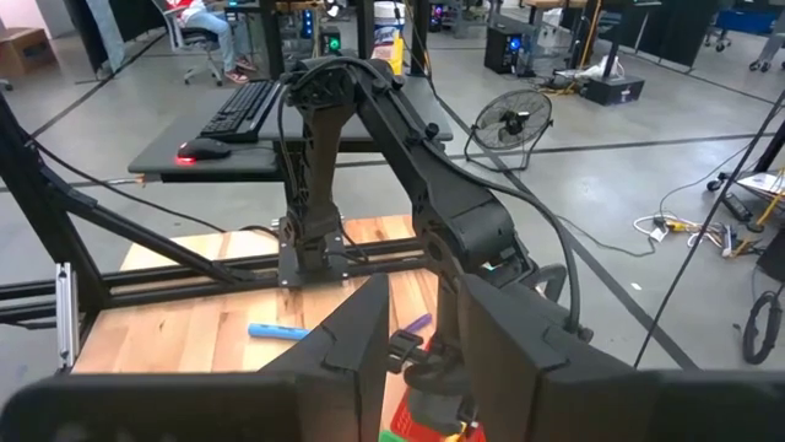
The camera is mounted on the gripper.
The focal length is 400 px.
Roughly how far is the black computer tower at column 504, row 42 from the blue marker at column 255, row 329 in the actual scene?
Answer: 520.4cm
